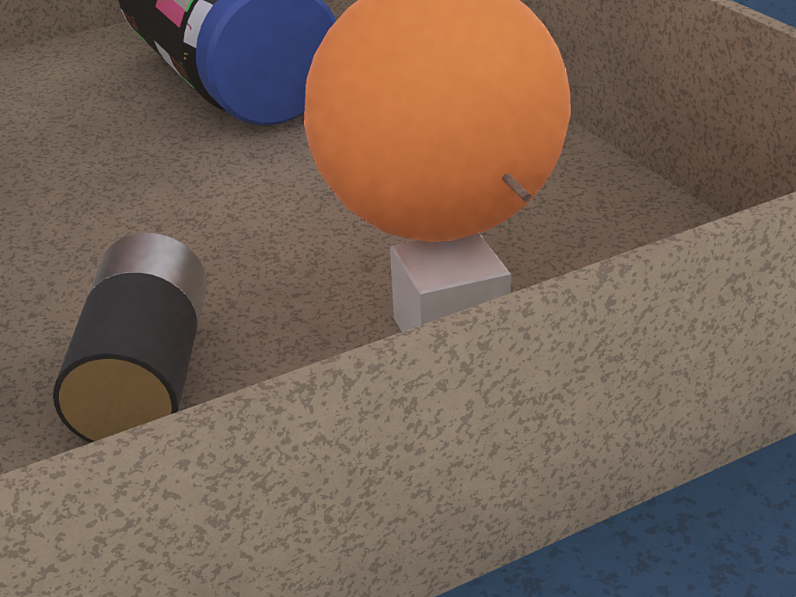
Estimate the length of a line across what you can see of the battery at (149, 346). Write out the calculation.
Physical span ≈ 3.2 cm
Opposite edges: (78, 321), (188, 361)
Apparent span = √((188 − 78)² + (361 − 321)²) = 117 px
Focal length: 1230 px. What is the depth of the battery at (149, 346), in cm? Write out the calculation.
Depth = focal length × physical span ÷ apparent span = 1230 × 3.2 ÷ 117 = 33.6 cm
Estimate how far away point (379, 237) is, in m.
0.425
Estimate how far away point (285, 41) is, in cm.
47.7
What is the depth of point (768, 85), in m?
0.388
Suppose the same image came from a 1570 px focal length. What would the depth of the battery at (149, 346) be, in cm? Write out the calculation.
Depth = focal length × physical span ÷ apparent span = 1570 × 3.2 ÷ 117 = 42.9 cm
